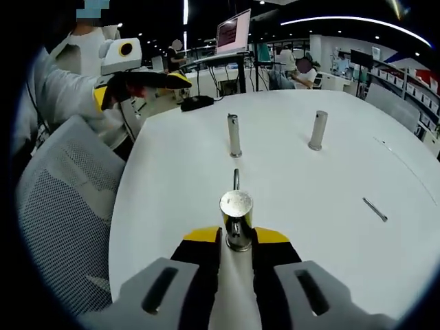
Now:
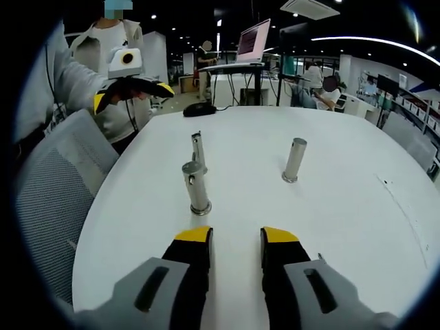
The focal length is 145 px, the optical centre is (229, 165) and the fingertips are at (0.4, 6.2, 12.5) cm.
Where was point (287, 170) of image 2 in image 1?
[312, 139]
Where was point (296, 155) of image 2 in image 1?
[320, 124]
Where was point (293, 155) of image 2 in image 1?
[318, 125]
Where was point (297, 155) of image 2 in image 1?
[321, 125]
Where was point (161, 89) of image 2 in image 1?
[174, 79]
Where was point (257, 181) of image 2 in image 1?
[291, 154]
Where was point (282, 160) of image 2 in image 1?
[301, 134]
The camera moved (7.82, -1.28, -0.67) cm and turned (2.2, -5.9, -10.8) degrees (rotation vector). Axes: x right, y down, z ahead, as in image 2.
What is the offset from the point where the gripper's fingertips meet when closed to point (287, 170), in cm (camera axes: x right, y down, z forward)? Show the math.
Match in image 1: (312, 139)
Lens distortion: too large to triangulate
Estimated depth ≈ 20.3 cm
Right of the camera ≈ 8.4 cm
Down from the camera ≈ 0.7 cm
Offset = (right, down, depth) - fingertips = (8.4, 0.7, 20.3) - (0.4, 6.2, 12.5) = (8.0, -5.5, 7.8) cm
Would the fingertips close on that exact spot? no
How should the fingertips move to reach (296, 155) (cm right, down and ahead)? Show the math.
Match in image 1: (320, 124)
Lens distortion: too large to triangulate
Estimated depth ≈ 17.8 cm
Right of the camera ≈ 8.8 cm
Down from the camera ≈ -1.4 cm
Offset = (right, down, depth) - fingertips = (8.8, -1.4, 17.8) - (0.4, 6.2, 12.5) = (8.4, -7.6, 5.3) cm
Would the fingertips close on that exact spot? no
